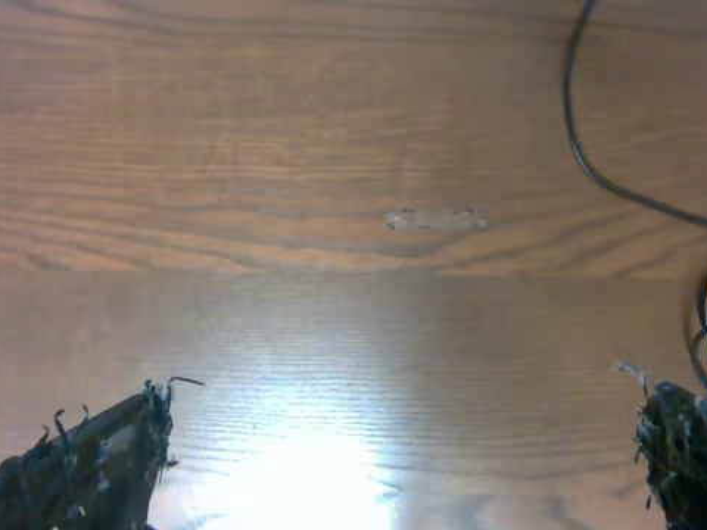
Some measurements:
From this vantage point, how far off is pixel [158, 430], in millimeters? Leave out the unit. 98
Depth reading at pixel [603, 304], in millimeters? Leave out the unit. 372
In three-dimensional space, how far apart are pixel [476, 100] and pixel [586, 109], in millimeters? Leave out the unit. 90
